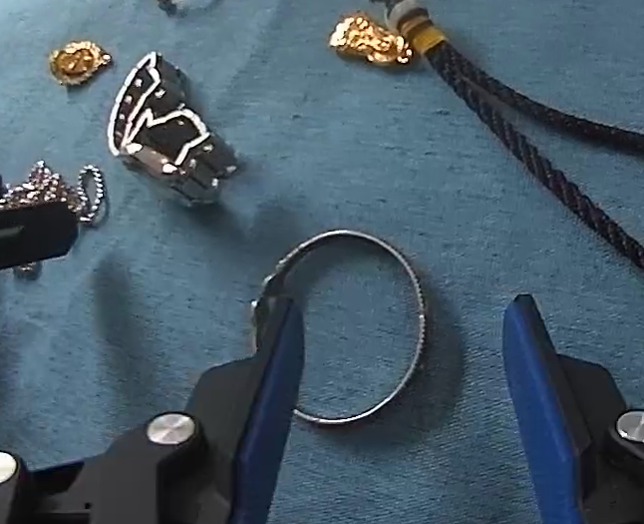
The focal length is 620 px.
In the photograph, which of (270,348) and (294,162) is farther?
(294,162)

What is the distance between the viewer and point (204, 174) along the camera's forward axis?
17.2 centimetres

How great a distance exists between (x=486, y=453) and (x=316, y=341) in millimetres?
53

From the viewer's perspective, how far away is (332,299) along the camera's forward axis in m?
0.162

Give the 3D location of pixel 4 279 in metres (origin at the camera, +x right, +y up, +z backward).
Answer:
(-0.129, -0.012, -0.225)

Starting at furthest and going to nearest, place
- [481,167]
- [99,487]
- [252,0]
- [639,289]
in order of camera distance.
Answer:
1. [252,0]
2. [481,167]
3. [639,289]
4. [99,487]

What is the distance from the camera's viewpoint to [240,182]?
0.611 ft

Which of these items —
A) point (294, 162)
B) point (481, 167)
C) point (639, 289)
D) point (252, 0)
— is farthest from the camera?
point (252, 0)

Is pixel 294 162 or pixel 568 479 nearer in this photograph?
pixel 568 479

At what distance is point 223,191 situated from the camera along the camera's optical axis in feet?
0.617

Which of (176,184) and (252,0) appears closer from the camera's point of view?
(176,184)

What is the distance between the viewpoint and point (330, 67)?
185 mm

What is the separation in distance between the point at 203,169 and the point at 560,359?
0.370ft

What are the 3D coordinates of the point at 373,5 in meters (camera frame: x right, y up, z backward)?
(0.015, 0.082, -0.184)

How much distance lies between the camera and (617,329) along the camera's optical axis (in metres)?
0.128

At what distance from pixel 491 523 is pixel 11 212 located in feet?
0.521

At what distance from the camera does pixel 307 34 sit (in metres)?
0.192

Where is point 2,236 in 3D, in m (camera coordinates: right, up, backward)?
(-0.097, 0.004, -0.168)

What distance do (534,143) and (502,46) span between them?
0.033m

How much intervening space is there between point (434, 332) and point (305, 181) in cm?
5.9

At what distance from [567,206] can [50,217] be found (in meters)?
0.153

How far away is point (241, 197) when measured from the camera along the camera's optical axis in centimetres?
18.5

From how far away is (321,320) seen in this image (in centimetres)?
16.2
